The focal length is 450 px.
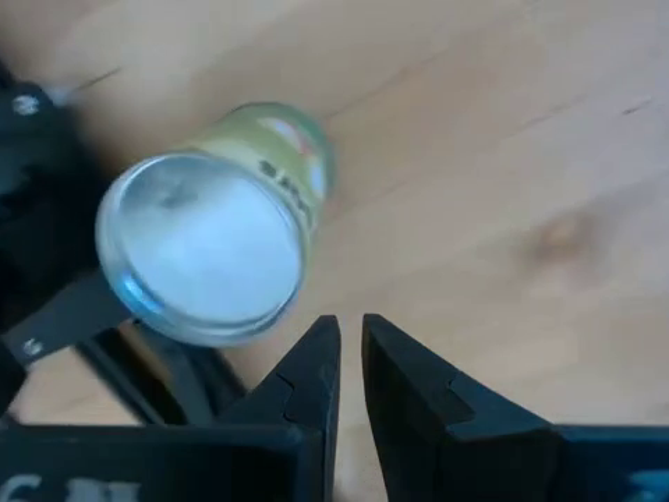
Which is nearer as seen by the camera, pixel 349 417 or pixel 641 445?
pixel 641 445

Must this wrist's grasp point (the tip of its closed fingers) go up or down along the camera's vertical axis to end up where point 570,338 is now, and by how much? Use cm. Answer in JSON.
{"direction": "down", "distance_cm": 2.9}

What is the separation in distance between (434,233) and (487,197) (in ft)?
0.104

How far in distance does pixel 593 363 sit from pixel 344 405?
154 mm

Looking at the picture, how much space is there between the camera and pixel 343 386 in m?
0.303

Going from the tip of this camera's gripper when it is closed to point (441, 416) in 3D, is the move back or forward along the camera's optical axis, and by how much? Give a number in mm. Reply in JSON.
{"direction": "back", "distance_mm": 49}

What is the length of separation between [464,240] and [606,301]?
0.276 ft

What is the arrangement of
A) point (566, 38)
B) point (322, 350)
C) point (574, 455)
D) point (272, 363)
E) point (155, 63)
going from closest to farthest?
point (574, 455), point (322, 350), point (566, 38), point (155, 63), point (272, 363)

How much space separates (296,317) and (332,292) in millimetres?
30

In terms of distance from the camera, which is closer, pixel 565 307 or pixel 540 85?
pixel 540 85

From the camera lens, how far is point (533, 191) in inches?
8.94

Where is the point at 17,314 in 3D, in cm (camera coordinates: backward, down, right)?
(-18.8, 2.8, -14.0)

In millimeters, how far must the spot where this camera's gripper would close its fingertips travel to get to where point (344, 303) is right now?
161

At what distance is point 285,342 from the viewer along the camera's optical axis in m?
0.290

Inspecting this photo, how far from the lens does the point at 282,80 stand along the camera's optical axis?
0.214m

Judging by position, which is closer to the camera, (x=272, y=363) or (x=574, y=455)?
(x=574, y=455)

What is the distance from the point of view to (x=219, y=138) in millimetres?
148

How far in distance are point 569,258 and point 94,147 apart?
0.262 metres

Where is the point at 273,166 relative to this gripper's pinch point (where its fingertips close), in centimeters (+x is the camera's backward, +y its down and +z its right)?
(-3.4, -4.7, -2.2)

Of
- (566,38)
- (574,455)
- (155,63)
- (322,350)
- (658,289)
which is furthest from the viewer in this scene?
(658,289)

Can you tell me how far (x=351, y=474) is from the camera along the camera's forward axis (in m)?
0.344

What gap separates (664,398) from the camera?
27.6 centimetres

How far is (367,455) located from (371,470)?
0.017 meters

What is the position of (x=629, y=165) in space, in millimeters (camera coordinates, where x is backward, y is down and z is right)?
(-216, -39, 135)

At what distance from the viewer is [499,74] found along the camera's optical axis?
0.669ft

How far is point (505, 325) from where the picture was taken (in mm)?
265

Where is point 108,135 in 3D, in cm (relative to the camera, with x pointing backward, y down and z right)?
(-23.6, -6.3, -12.3)
